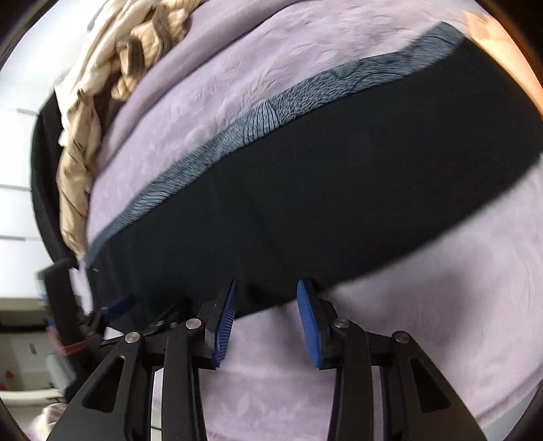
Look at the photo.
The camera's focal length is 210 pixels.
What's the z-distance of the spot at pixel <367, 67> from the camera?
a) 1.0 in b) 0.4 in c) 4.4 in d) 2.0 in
c
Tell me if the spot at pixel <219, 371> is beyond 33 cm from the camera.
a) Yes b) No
b
